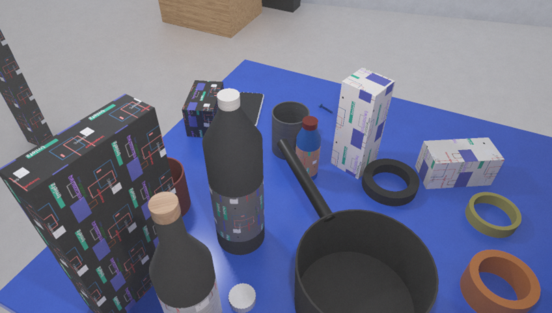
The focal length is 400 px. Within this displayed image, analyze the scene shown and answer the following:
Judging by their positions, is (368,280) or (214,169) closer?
(214,169)

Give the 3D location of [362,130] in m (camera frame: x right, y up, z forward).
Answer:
(0.165, 0.051, 0.763)

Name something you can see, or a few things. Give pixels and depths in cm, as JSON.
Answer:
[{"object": "cap", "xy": [242, 298], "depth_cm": 63.3}, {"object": "mug", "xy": [284, 129], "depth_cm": 82.8}]

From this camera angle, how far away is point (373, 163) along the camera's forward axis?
2.772 ft

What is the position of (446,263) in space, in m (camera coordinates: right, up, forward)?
(0.300, -0.188, 0.698)

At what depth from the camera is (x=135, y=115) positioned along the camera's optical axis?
0.491 metres

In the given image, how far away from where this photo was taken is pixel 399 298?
0.645 m

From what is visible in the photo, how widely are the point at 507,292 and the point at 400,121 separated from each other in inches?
18.15

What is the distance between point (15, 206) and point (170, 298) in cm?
176.7

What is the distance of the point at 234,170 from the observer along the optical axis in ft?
1.846

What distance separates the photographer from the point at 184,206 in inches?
29.97

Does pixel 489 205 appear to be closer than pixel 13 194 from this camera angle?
No

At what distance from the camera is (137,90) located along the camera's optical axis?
2.560 m

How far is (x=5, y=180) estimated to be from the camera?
0.423m

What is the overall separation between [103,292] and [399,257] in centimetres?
45.7

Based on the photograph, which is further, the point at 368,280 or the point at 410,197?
the point at 410,197

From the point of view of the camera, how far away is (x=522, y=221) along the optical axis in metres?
0.766

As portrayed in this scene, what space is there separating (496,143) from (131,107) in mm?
821
